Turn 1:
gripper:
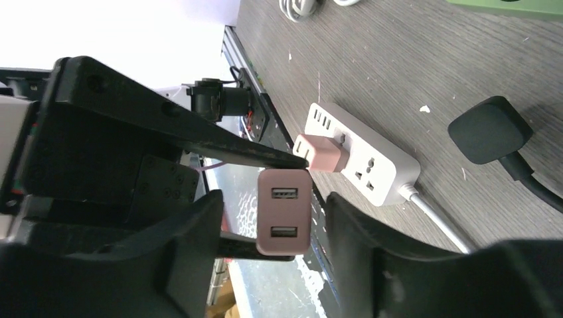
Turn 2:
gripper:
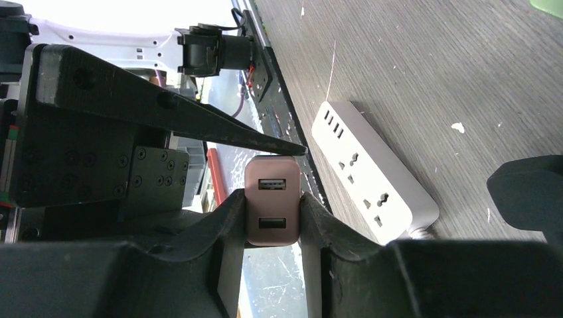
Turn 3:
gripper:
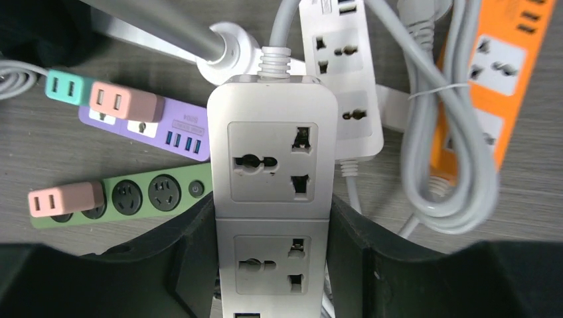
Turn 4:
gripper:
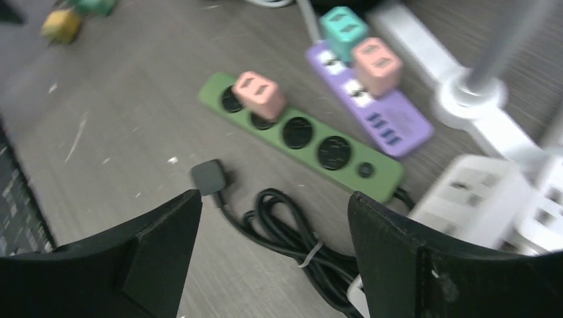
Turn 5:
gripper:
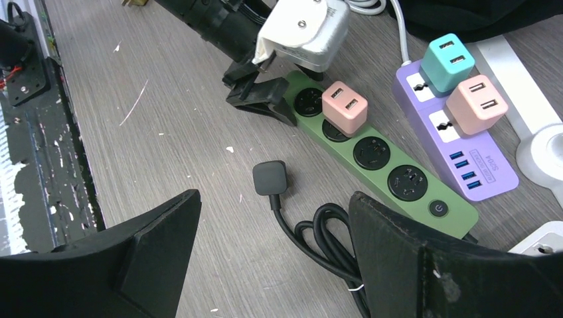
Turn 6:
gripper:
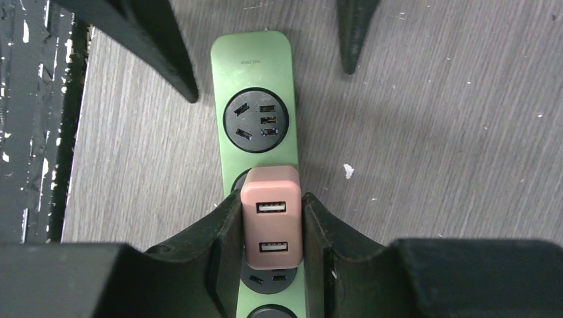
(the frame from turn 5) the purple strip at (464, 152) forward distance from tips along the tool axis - 3.9 inches
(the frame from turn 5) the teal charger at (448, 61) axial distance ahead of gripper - 6.0 inches
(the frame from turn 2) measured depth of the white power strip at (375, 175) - 9.8 inches
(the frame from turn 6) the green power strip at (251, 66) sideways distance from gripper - 0.4 inches left
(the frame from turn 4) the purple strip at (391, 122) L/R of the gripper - right
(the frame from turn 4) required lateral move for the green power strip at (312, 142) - right
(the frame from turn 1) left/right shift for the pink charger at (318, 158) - 1.7 inches right
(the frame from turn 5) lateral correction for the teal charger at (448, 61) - 6.2 inches right
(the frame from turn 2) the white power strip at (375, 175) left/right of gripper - right
